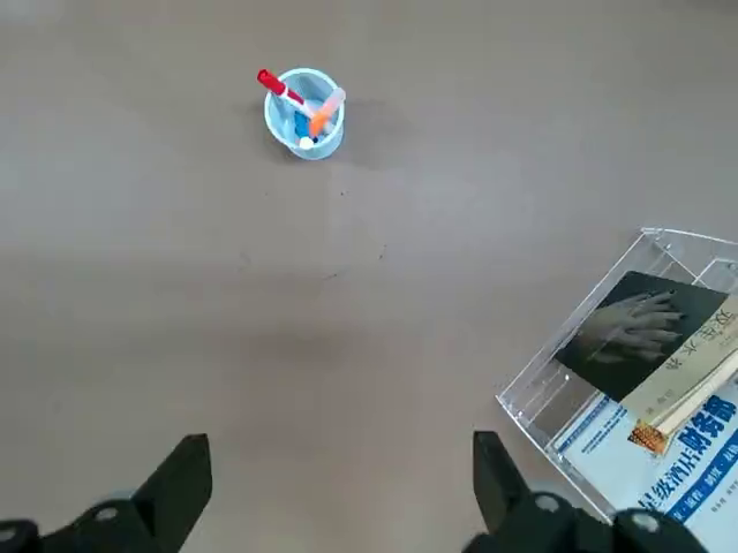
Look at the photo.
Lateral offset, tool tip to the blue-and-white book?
Right: 11.8 inches.
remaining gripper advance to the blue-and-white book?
10.2 inches.
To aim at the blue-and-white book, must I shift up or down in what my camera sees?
Down.
